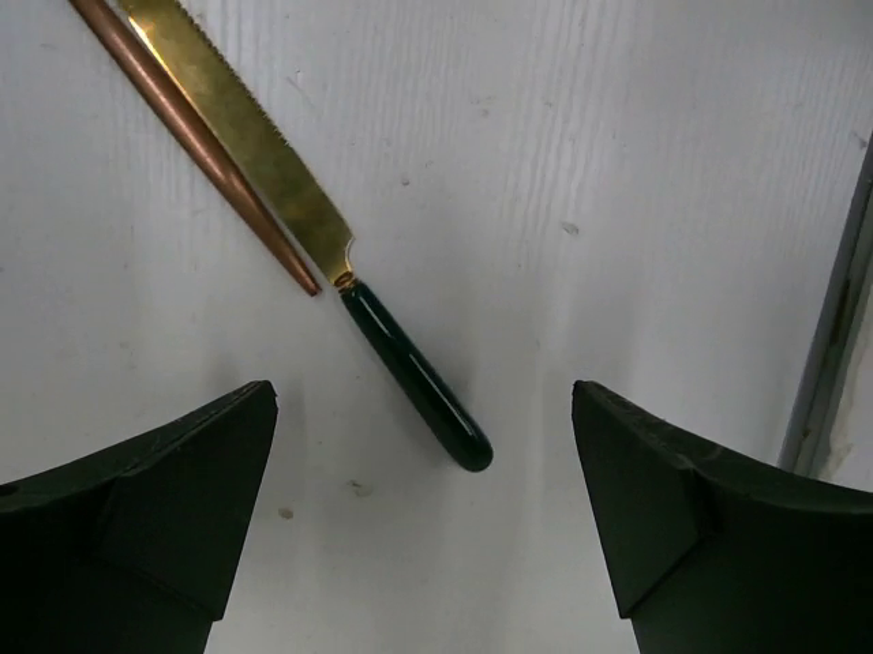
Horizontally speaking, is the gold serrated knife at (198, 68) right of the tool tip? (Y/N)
N.
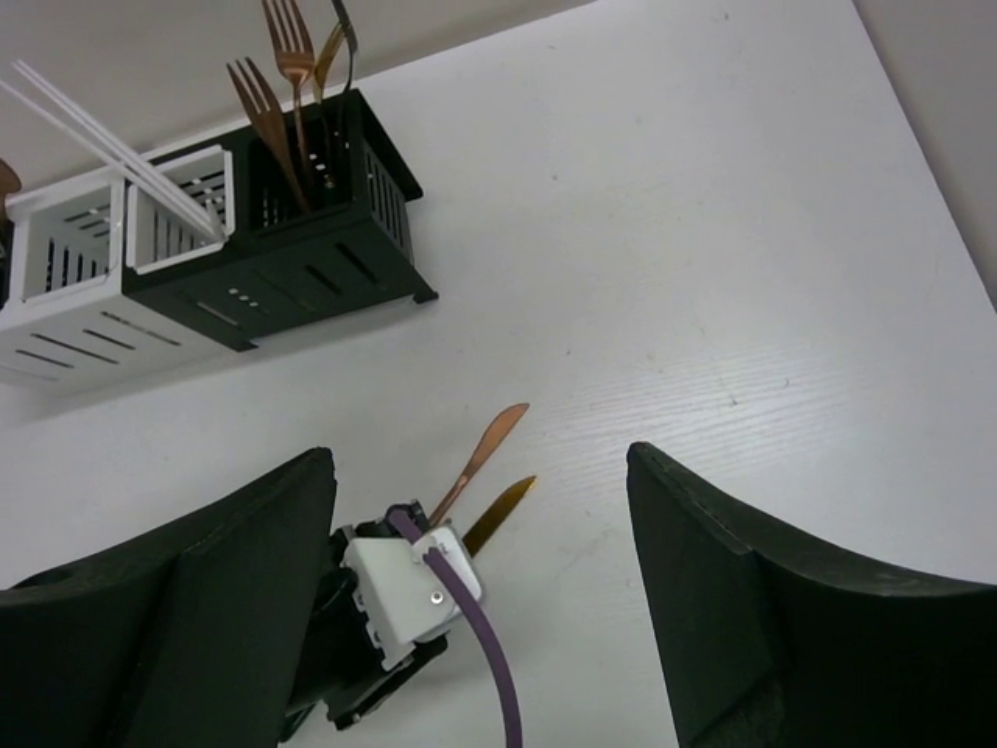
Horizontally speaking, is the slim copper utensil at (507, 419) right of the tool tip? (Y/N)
Y.
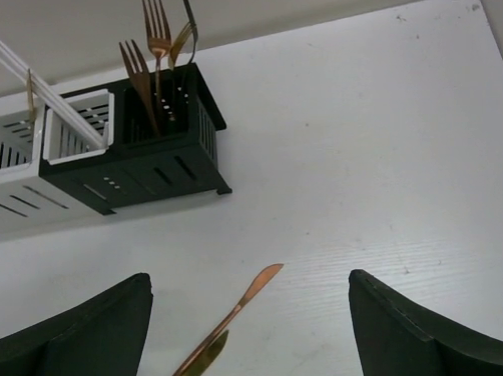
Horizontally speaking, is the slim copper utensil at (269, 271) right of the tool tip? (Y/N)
Y.
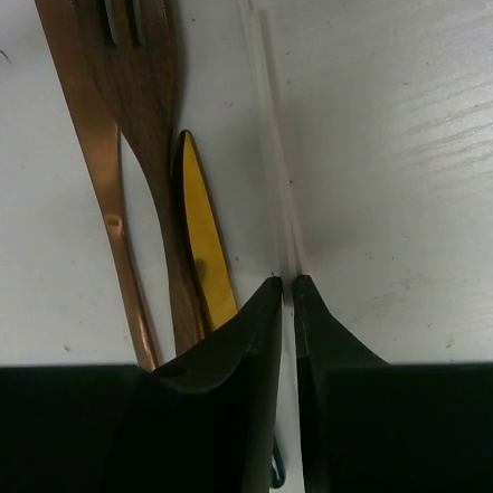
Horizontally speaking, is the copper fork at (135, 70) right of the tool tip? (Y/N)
N.
